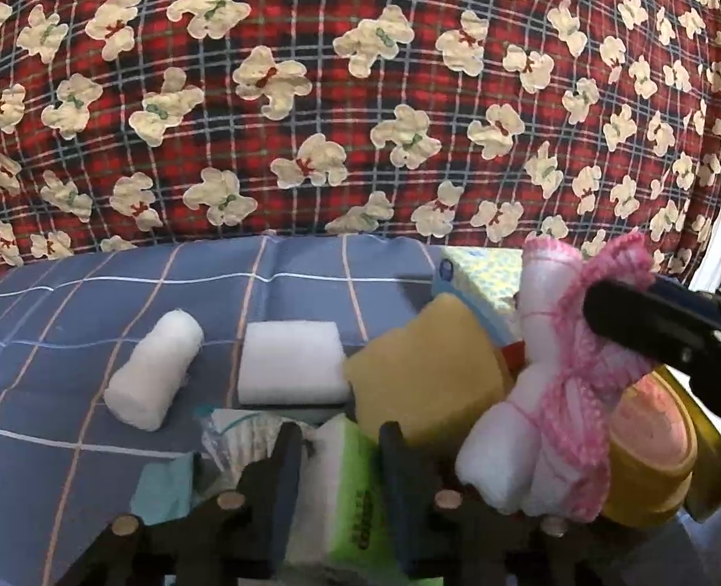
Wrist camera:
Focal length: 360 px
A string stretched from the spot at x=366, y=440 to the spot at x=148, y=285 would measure 264 mm.
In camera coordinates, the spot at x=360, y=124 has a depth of 324 mm.
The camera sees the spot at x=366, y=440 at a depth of 107 mm.
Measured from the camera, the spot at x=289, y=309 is 267 mm away.
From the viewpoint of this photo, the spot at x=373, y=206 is 384 mm away.
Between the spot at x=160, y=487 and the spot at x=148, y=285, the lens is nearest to the spot at x=160, y=487.
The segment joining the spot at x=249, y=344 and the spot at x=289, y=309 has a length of 87 mm.
